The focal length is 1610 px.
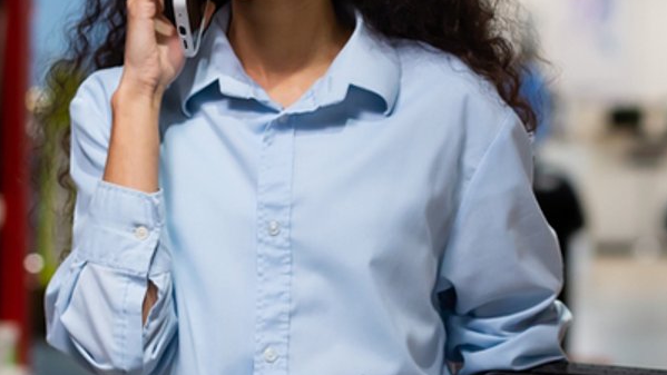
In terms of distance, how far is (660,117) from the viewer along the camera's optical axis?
1644cm

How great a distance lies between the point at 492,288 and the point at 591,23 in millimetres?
14703

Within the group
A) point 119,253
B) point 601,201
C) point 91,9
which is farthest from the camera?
point 601,201

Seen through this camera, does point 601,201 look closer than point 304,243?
No

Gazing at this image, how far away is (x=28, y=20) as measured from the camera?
212 inches

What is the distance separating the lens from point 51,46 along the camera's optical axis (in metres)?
3.06

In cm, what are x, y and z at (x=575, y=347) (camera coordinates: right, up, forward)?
(158, -105, 1051)

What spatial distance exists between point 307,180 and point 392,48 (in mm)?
219

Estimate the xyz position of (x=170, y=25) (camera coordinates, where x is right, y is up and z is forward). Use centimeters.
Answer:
(-19, 19, 188)

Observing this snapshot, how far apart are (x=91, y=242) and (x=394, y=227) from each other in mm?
332

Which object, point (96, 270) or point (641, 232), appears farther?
point (641, 232)

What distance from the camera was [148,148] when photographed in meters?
1.80

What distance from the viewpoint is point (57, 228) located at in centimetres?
276

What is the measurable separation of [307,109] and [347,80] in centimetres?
6

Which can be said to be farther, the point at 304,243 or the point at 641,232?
the point at 641,232

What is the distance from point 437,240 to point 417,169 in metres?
0.09

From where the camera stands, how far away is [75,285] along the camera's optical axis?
1815 mm

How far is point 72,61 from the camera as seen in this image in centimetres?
221

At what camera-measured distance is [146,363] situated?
1.78 metres

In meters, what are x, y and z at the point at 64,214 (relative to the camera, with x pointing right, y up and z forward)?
(-0.36, -0.04, 2.20)

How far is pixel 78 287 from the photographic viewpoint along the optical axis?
70.9 inches

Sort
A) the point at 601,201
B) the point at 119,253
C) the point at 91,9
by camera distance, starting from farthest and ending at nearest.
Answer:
the point at 601,201 → the point at 91,9 → the point at 119,253

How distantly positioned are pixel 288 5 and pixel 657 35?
15.0 meters
